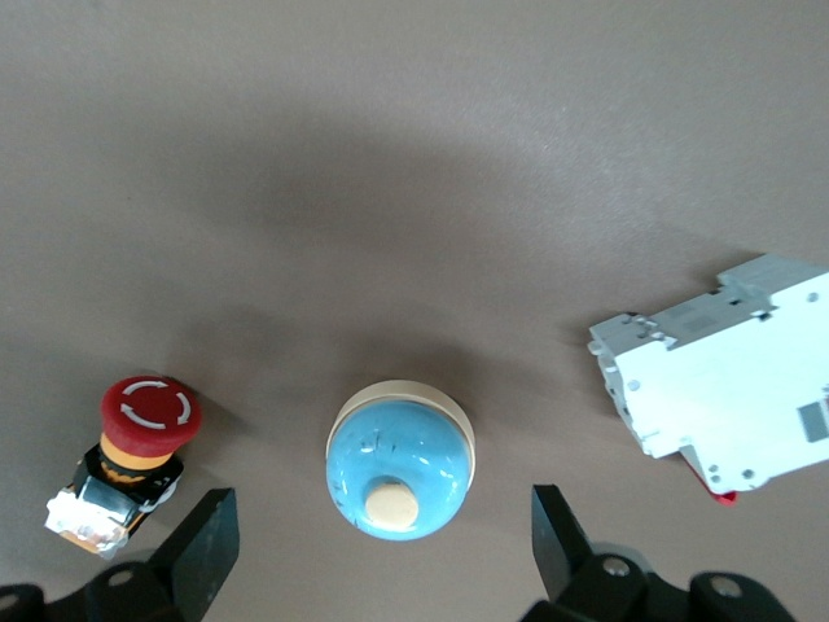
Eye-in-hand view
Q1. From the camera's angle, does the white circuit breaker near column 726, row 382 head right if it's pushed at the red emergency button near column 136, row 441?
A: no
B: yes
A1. A: no

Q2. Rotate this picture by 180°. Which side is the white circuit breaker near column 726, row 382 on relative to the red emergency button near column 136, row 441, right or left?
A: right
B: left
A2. B: left

